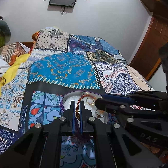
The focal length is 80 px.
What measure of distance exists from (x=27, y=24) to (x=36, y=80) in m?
1.405

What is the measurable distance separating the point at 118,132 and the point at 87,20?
1525 millimetres

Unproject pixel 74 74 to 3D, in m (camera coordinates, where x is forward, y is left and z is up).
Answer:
(0.243, 0.028, 0.029)

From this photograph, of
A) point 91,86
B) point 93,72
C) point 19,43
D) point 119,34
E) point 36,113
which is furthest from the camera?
point 119,34

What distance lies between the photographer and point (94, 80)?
25.5 centimetres

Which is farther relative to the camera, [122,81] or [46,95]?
[122,81]

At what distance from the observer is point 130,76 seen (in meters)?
0.275

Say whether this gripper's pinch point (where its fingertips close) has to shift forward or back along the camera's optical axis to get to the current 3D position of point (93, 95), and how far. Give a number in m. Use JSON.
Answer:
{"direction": "forward", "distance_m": 0.046}

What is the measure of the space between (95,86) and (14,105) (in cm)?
23.4

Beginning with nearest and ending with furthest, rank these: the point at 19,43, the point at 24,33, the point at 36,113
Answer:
the point at 36,113, the point at 19,43, the point at 24,33

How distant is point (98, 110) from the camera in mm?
157

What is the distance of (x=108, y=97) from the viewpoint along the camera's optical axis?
0.441 feet

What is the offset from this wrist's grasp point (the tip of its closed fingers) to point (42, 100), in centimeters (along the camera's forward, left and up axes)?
(1.8, 7.6, -0.1)

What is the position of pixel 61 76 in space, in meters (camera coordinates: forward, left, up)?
(0.217, 0.064, 0.022)

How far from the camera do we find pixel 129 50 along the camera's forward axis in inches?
68.98

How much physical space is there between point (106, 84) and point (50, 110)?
18.7cm

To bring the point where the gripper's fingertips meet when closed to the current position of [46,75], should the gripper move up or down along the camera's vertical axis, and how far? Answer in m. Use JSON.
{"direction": "up", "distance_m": 0.057}

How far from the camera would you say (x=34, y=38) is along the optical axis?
1.606 feet

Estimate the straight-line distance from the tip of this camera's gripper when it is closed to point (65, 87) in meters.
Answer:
0.083

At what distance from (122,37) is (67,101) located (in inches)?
75.85

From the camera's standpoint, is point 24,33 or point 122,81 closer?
point 122,81

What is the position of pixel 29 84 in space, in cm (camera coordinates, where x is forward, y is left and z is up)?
(16.7, 13.6, -0.2)

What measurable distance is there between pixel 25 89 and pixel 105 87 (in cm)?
23.3

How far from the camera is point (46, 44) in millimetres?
420

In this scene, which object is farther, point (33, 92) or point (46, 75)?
point (46, 75)

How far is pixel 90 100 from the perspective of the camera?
0.566ft

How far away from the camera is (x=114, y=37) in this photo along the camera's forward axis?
4.657ft
